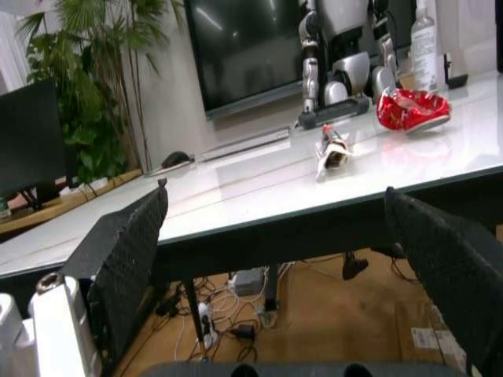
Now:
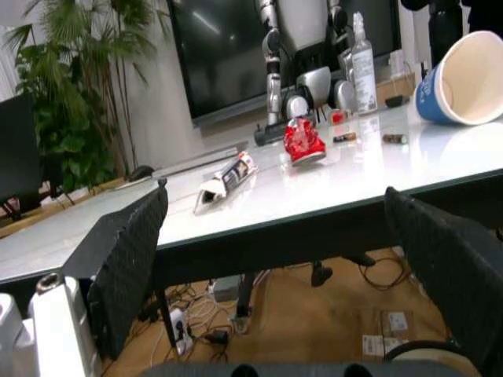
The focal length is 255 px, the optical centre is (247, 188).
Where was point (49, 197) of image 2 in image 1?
[67, 188]
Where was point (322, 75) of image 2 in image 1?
[361, 60]
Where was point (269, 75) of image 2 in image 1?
[305, 59]
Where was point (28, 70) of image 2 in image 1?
[40, 59]
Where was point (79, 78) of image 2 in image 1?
[90, 70]
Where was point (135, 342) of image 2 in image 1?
[156, 336]
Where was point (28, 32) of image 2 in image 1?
[40, 21]
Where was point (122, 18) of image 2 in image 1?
[136, 8]
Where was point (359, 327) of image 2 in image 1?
[405, 320]
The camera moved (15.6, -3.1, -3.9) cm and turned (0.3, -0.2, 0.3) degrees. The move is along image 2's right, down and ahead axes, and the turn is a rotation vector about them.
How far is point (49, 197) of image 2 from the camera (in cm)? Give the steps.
In image 1: (67, 188)
Lens distortion: small
Without the rotation = (67, 188) rotated by (-0.3, 0.2, -0.3) degrees = (68, 190)
Shift in x = 68 − 49 = 19 px
Pixels from centre = 68 − 247 = -179 px
Depth = (focal length × move right − pixels from centre × move ahead) ÷ shift = (255 × 15.6 − (-179) × (-3.9)) ÷ 19 = (3978 − 698.1) ÷ 19 = 3279.9 ÷ 19 = 172.6 cm
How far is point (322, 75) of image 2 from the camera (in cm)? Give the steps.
In image 1: (361, 60)
Lens distortion: small, but non-square pixels can throw off triangulation
Depth by eye ≈ 109.3 cm
